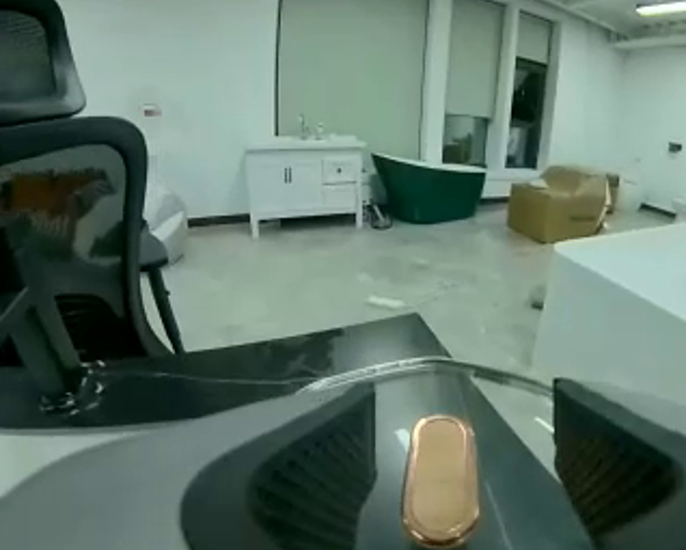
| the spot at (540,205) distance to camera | 239cm |
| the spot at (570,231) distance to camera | 239cm |
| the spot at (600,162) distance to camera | 361cm |
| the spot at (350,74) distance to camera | 300cm |
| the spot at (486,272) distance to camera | 207cm |
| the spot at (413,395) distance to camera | 30cm |
